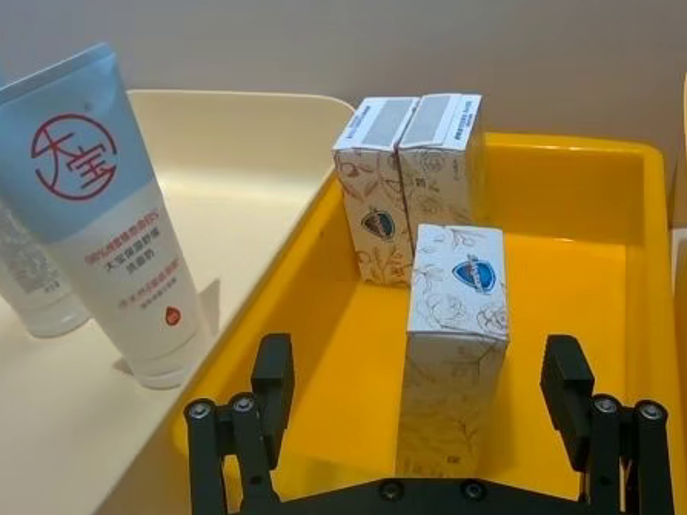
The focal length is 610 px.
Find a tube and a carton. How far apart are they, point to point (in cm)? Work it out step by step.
Tube: pixel (57, 140), depth ≈ 25.8 cm
Carton: pixel (460, 312), depth ≈ 21.2 cm
Difference across the image ≈ 18.0 cm
Depth difference = 25.8 - 21.2 = 4.6 cm
Straight-line distance = sqrt(difference across the image^2 + depth difference^2) = sqrt(18.0^2 + 4.6^2) = 18.6 cm
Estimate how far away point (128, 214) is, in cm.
28.6
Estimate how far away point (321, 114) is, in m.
0.431
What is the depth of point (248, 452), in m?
0.141
